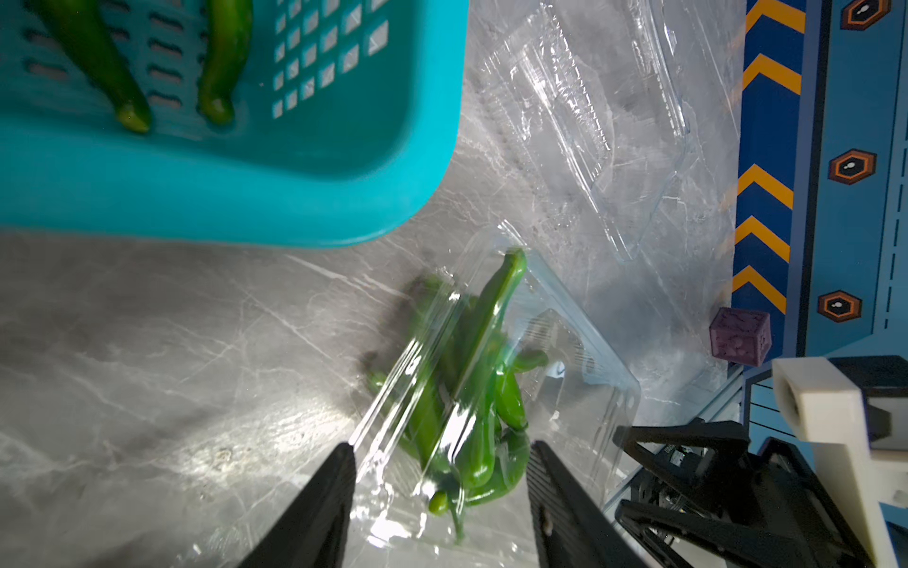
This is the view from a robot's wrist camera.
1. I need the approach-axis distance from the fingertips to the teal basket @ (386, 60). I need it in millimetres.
The teal basket @ (386, 60): 27 millimetres.
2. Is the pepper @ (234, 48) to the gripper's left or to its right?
Left, I think.
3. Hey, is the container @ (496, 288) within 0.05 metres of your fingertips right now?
nope
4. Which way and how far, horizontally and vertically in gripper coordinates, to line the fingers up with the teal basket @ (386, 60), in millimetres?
You'd move 14 millimetres to the left and 97 millimetres up.
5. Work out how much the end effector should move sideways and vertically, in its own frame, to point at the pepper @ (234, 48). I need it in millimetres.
To line the gripper up with the pepper @ (234, 48) in its own frame, it should move 76 millimetres to the left and 106 millimetres up.
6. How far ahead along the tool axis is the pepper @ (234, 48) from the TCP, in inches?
3.0 inches or so.
